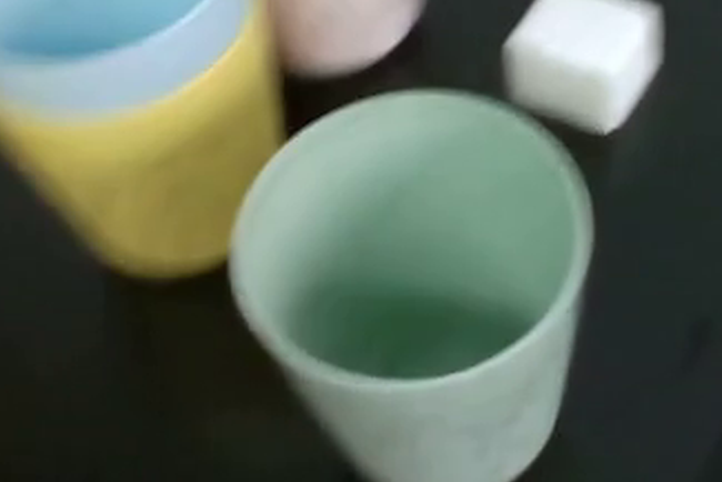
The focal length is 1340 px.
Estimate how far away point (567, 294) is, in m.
0.282
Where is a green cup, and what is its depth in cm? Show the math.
Position in the image: (412, 243)
Endpoints: (366, 477), (443, 92)
Span in pixels = √((443 - 366)² + (477 - 92)²) = 393 px
Actual span ≈ 9.7 cm
Depth = focal length × actual span / span in pixels = 1340 × 9.7 / 393 = 33.1 cm
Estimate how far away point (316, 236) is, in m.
0.326
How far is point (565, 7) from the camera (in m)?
0.415
